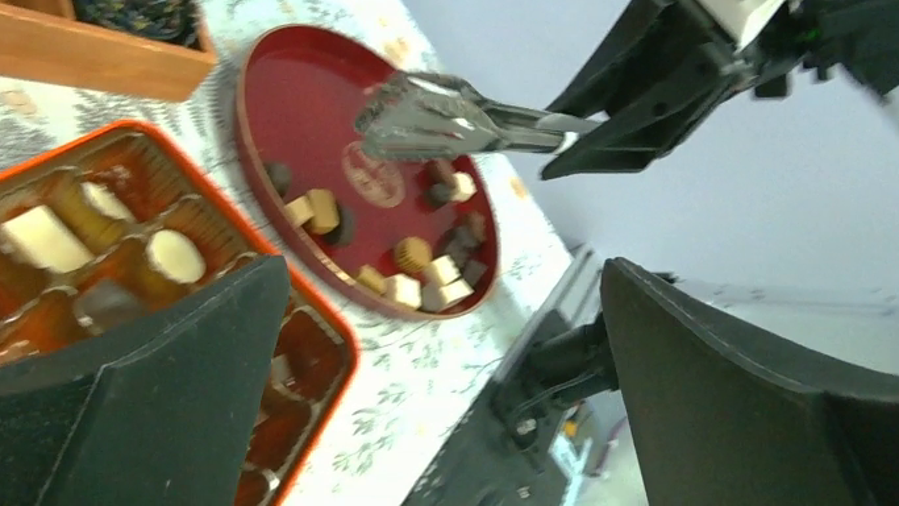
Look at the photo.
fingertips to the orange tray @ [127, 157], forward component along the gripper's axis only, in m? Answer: 0.129 meters
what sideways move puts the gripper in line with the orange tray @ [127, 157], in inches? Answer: 6.8 inches left
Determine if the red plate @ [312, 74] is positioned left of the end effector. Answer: Yes
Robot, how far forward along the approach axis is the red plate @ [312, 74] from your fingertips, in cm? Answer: 34.7 centimeters
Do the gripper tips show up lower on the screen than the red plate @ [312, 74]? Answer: Yes
